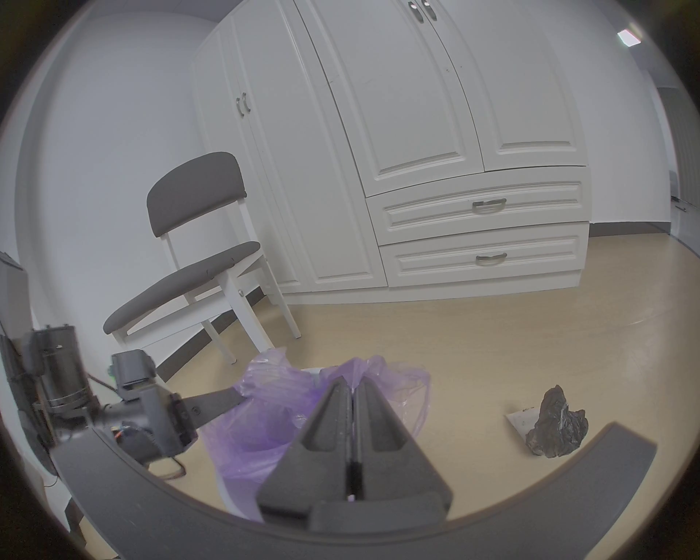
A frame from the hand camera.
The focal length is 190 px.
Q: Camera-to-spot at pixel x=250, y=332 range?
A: The z-distance from the camera to the spot at pixel x=250, y=332 is 33.4cm.
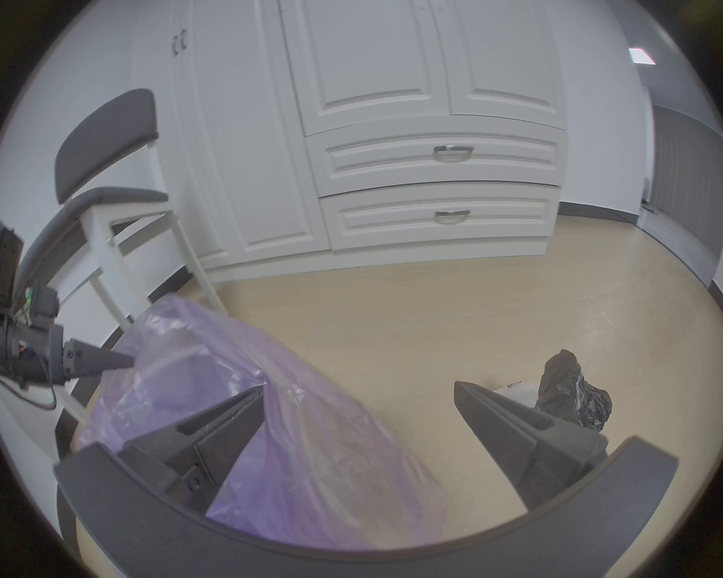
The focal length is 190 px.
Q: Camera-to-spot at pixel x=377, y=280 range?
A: The z-distance from the camera to the spot at pixel x=377, y=280 is 62.1cm.
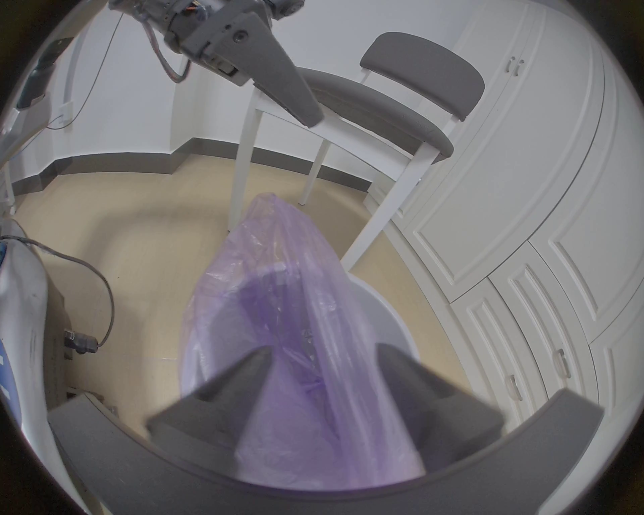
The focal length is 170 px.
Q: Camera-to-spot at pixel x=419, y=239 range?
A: The z-distance from the camera to the spot at pixel x=419, y=239 is 72.0cm.
